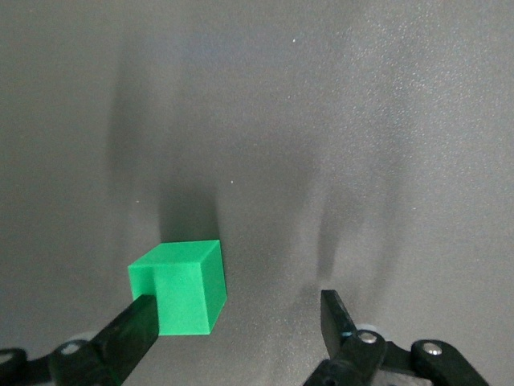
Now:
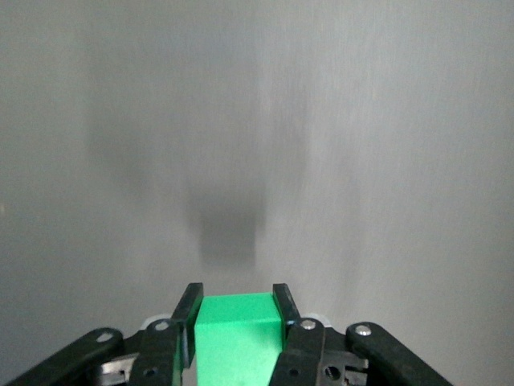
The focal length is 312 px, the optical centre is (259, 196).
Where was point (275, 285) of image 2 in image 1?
on the gripper
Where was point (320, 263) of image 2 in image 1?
out of view
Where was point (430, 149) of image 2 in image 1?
out of view
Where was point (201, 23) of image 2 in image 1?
[247, 339]
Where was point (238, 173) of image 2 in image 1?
out of view
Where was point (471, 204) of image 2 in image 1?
out of view
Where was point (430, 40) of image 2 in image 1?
out of view
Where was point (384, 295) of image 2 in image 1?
out of view
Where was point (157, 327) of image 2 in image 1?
on the gripper
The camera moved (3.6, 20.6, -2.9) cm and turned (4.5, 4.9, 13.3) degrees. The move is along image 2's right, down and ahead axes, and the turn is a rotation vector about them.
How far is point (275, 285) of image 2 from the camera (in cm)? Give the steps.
In image 1: it moves with the camera, so can't triangulate
Depth: about 15.8 cm
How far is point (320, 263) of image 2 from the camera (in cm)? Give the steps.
In image 1: out of view, so can't triangulate
Depth: about 21.0 cm
